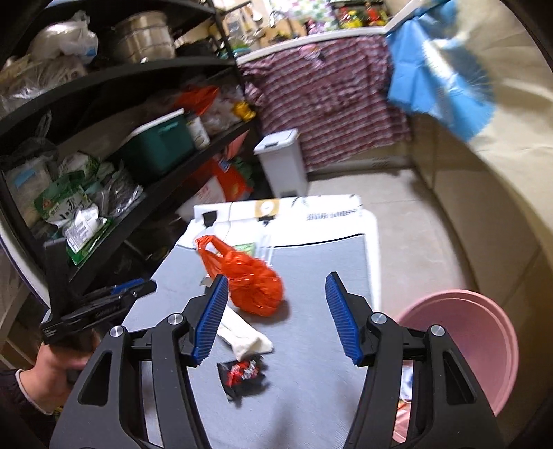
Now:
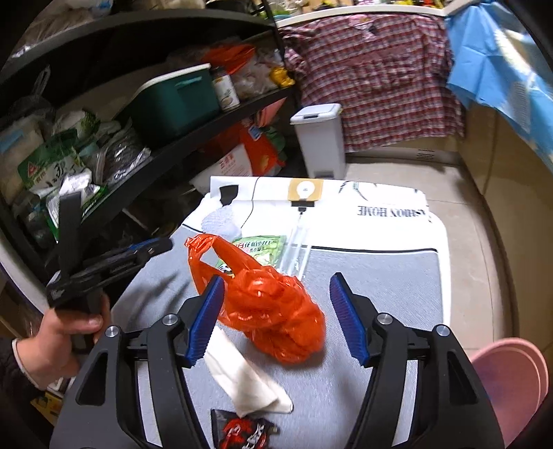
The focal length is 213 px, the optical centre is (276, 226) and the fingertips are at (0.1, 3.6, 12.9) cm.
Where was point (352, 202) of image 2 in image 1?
[301, 212]
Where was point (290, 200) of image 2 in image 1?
[256, 217]
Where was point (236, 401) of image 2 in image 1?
[234, 345]
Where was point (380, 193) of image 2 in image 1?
[322, 202]
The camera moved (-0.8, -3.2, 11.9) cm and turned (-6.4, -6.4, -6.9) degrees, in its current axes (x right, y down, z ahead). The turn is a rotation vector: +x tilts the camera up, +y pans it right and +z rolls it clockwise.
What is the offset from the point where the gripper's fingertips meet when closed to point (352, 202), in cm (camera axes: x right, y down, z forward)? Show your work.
In image 1: (301, 212)
Lens distortion: too large to triangulate
Depth ≈ 30.9 cm
Right of the camera ≈ 11.5 cm
Down from the camera ≈ -3.7 cm
From the fingertips = (right, down, depth) - fingertips = (11.5, -3.7, 30.9) - (0.1, 3.6, 12.9) = (11.4, -7.3, 18.0) cm
Between the fingers? no
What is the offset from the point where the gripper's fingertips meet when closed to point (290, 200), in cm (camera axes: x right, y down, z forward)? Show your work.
In image 1: (256, 217)
Lens distortion: small
With the camera's turn undone = (256, 217) rotated by (6.4, 6.4, 6.9) degrees = (282, 192)
Shift in x = 282 - 290 = -8 px, too small to triangulate
Depth ≈ 35.4 cm
Right of the camera = (x - centre x) * depth / focal length = (290 - 276) * 35.4 / 213 = 2.3 cm
Down from the camera = (y - centre y) * depth / focal length = (200 - 226) * 35.4 / 213 = -4.3 cm
From the fingertips = (right, down, depth) - fingertips = (2.3, -4.3, 35.4) - (0.1, 3.6, 12.9) = (2.2, -7.9, 22.5) cm
Between the fingers? no
